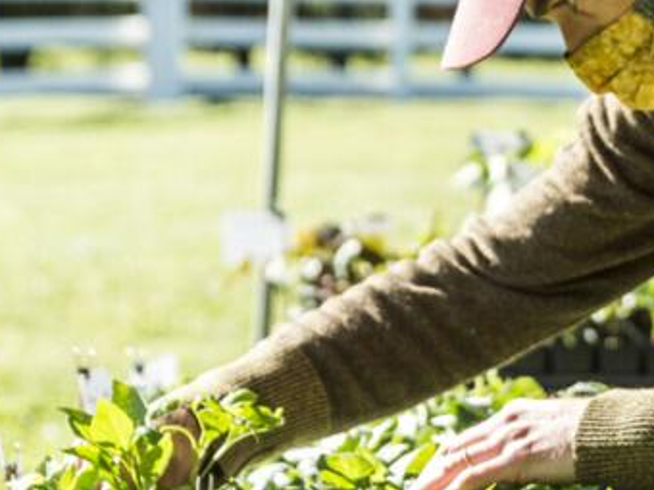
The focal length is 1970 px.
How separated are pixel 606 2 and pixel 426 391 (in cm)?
51

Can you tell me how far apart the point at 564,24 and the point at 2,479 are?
666 mm

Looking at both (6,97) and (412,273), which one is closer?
(412,273)

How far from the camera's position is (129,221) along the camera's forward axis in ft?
31.3

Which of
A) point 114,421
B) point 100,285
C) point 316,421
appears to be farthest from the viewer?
point 100,285

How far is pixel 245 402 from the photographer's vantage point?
1770mm

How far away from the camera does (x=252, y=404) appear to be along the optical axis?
5.77 feet

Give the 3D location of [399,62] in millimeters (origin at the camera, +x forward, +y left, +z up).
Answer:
(15534, -570, 1424)

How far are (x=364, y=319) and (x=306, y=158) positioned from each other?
32.2 feet

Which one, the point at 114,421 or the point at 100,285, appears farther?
the point at 100,285

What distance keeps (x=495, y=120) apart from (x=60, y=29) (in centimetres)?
325

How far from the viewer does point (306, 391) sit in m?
1.96

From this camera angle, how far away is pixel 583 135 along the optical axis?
6.90ft

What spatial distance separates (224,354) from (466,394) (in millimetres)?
4618

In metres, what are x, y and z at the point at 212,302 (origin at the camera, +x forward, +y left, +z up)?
(7.77, 0.44, -0.23)

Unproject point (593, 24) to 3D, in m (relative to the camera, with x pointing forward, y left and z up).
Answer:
(1.76, -0.24, 0.20)

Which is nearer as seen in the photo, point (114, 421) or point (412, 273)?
point (114, 421)

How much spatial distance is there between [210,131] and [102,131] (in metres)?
0.69

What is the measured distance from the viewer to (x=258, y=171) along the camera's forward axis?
36.6ft

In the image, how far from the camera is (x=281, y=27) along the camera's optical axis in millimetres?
3528

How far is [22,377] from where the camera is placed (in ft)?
21.4

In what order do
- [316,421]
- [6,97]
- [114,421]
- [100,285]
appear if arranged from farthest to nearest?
[6,97]
[100,285]
[316,421]
[114,421]

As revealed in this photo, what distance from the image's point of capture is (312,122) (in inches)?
546
